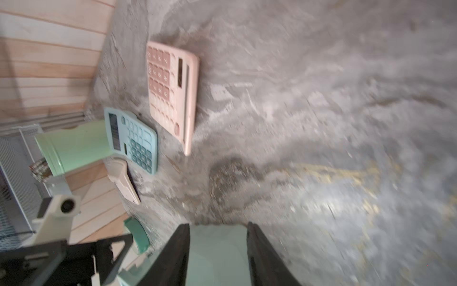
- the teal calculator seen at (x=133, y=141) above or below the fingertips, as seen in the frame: above
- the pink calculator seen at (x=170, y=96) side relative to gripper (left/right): left
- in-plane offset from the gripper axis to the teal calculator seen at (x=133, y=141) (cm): left: 20.0, down: 7.7
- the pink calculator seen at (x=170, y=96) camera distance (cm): 23.8
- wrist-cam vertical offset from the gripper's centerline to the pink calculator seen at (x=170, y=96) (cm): up: 3.7
